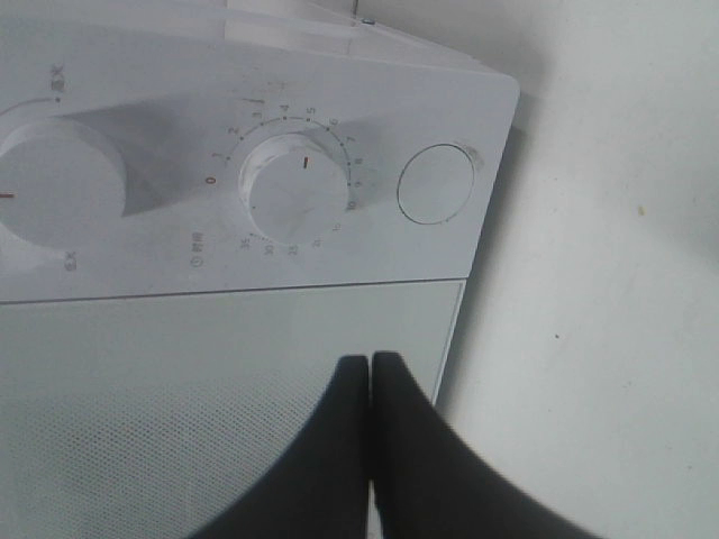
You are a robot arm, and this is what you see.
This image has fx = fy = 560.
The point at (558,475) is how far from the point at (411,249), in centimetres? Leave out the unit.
10.6
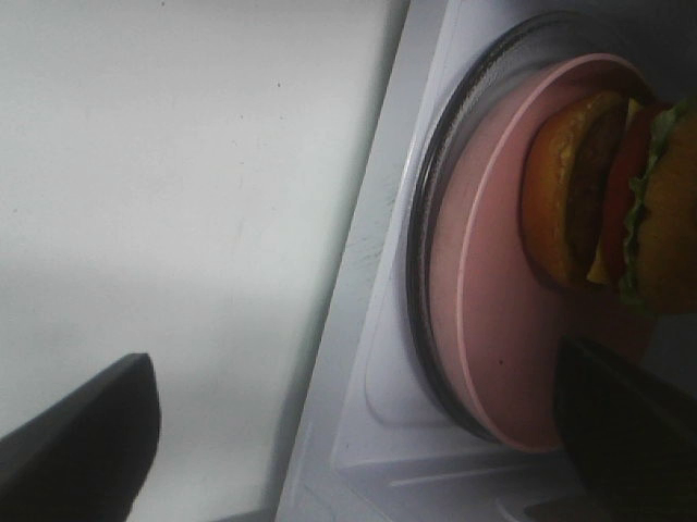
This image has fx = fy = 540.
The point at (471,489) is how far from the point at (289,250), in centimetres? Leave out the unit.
14.9
